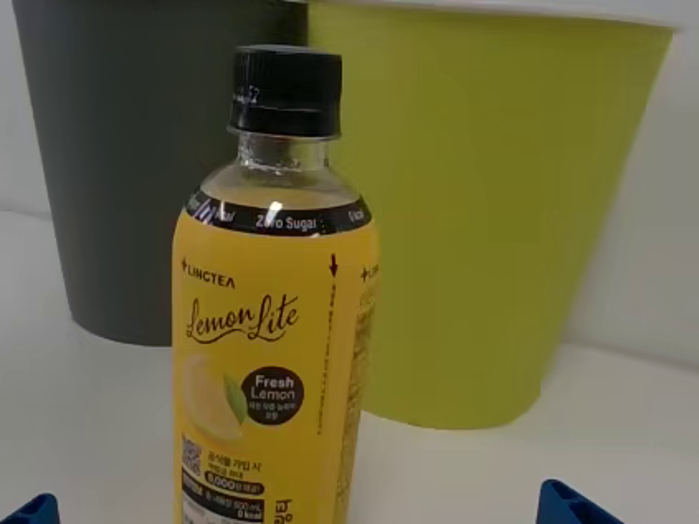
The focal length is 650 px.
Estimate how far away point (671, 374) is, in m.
0.475
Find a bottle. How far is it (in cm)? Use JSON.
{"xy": [276, 281], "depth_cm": 17.1}
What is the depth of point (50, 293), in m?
0.523
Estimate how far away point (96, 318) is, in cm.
45.5
